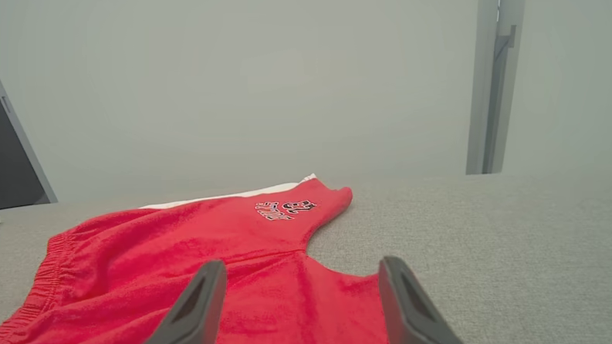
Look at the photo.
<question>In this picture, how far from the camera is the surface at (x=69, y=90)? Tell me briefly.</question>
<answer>31.8 in.</answer>
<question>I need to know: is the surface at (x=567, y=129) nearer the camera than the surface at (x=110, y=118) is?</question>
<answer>Yes</answer>
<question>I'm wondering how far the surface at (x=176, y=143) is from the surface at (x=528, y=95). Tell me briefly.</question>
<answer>That's roughly 26.5 in.</answer>
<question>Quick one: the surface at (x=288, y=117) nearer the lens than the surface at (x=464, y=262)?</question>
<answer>No</answer>
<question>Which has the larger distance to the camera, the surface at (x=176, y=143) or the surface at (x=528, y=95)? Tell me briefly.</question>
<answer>The more distant is the surface at (x=176, y=143).</answer>
